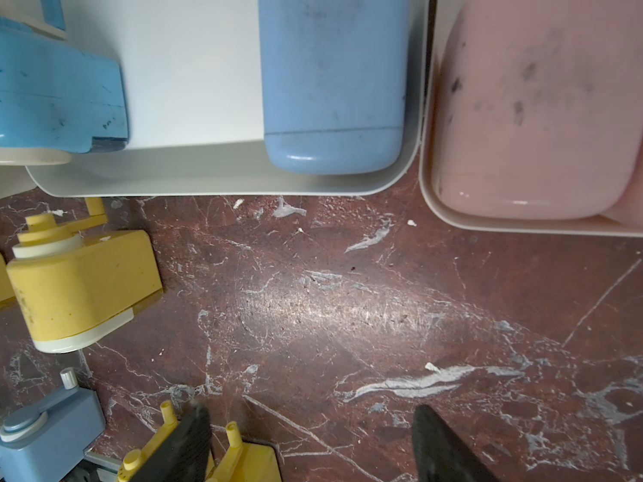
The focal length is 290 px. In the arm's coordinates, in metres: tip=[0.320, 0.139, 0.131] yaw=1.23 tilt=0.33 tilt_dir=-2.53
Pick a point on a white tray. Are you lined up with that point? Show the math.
White tray: pixel (182, 45)
Going straight down, the gripper lands at: (357, 283)
Gap right in the picture ~ -0.121 m
Gap up in the picture ~ 0.146 m
Picture right, in the arm's axes = (cos(yaw), sin(yaw)) = (cos(1.23), sin(1.23)) = (0.334, 0.942)
Picture up, in the arm's axes = (-sin(yaw), cos(yaw)) = (-0.942, 0.334)
Move = gap right * picture right + gap up * picture up = -0.121 * (0.334, 0.942) + 0.146 * (-0.942, 0.334) = (-0.178, -0.065) m
Goal = tip + move = (0.320, 0.139) + (-0.178, -0.065) = (0.142, 0.074) m
Length of the move = sqrt((-0.178)**2 + (-0.065)**2) = 0.189 m
Lined up (within 0.02 m)? 0.189 >= 0.02, so no
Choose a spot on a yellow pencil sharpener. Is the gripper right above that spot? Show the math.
Yellow pencil sharpener: pixel (85, 282)
Going straight down, the gripper lands at: (357, 283)
Gap right in the picture ~ -0.177 m
Gap up in the picture ~ 0.003 m
Picture right, in the arm's axes = (cos(yaw), sin(yaw)) = (cos(1.23), sin(1.23)) = (0.334, 0.942)
Picture up, in the arm's axes = (-sin(yaw), cos(yaw)) = (-0.942, 0.334)
Move = gap right * picture right + gap up * picture up = -0.177 * (0.334, 0.942) + 0.003 * (-0.942, 0.334) = (-0.062, -0.166) m
Goal = tip + move = (0.320, 0.139) + (-0.062, -0.166) = (0.258, -0.027) m
Length of the move = sqrt((-0.062)**2 + (-0.166)**2) = 0.177 m
Lined up (within 0.02 m)? 0.177 >= 0.02, so no
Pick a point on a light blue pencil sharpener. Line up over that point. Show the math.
Light blue pencil sharpener: pixel (45, 436)
Going straight down, the gripper lands at: (357, 283)
Gap right in the picture ~ -0.297 m
Gap up in the picture ~ -0.170 m
Picture right, in the arm's axes = (cos(yaw), sin(yaw)) = (cos(1.23), sin(1.23)) = (0.334, 0.942)
Picture up, in the arm's axes = (-sin(yaw), cos(yaw)) = (-0.942, 0.334)
Move = gap right * picture right + gap up * picture up = -0.297 * (0.334, 0.942) + (-0.170) * (-0.942, 0.334) = (0.061, -0.337) m
Goal = tip + move = (0.320, 0.139) + (0.061, -0.337) = (0.381, -0.198) m
Length of the move = sqrt(0.061**2 + (-0.337)**2) = 0.342 m
Already lined up (within 0.02 m)? 0.342 >= 0.02, so no
